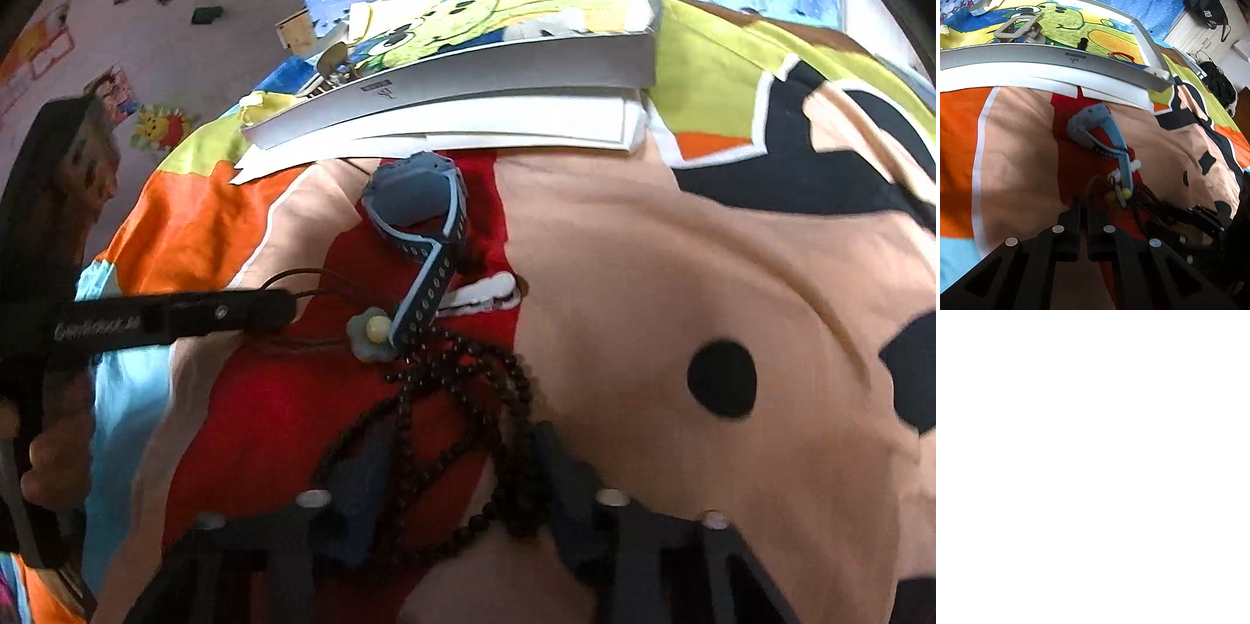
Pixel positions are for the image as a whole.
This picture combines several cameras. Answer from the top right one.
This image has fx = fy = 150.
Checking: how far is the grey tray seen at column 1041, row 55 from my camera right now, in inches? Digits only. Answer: 5.0
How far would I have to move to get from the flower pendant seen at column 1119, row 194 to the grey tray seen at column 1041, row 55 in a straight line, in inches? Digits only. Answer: 6.8
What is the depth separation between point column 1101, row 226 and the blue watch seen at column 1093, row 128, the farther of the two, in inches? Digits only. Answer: 3.8
